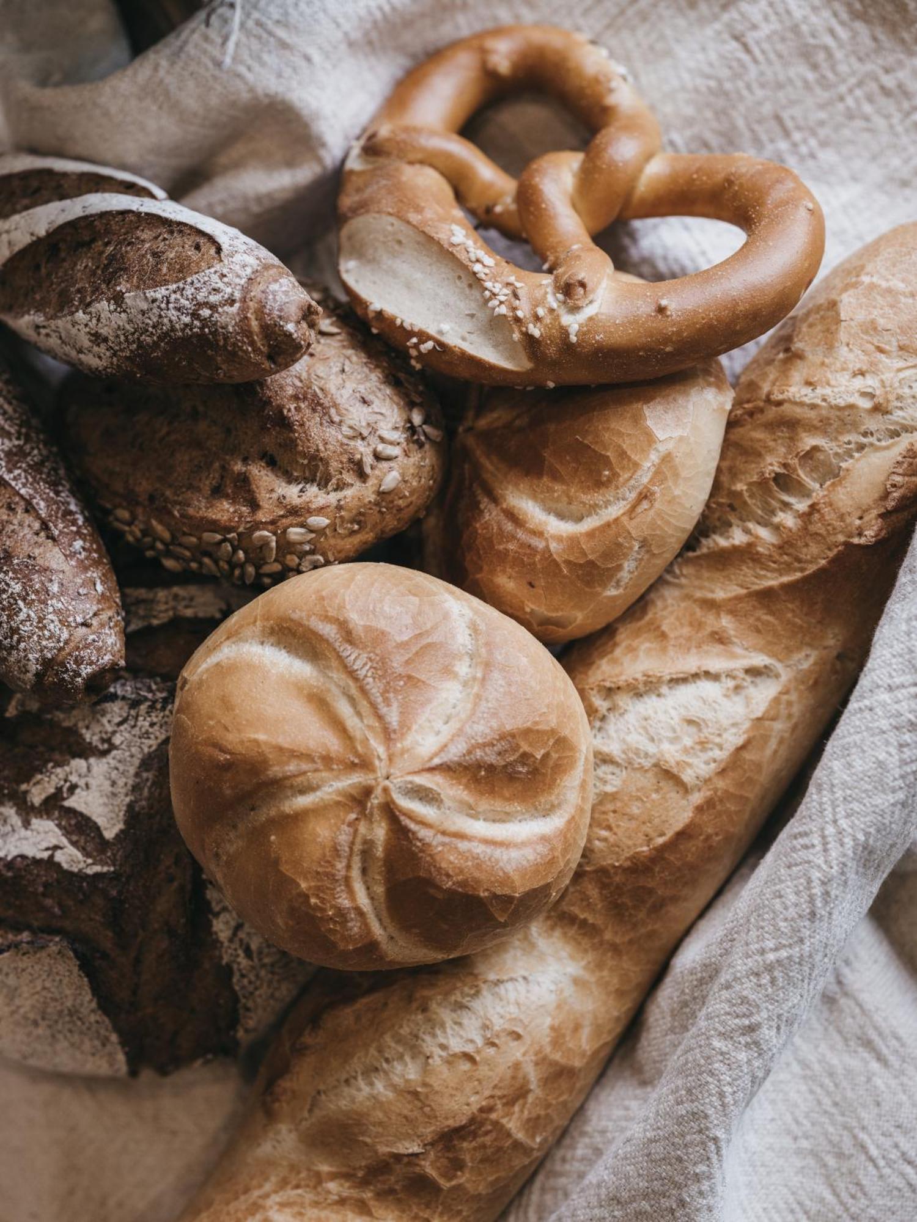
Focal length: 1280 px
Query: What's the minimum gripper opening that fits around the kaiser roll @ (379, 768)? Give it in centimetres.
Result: 10.7 cm
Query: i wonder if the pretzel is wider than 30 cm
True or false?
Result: false
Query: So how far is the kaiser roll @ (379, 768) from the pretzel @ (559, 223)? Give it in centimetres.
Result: 16.1 cm
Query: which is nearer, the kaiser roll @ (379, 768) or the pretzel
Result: the kaiser roll
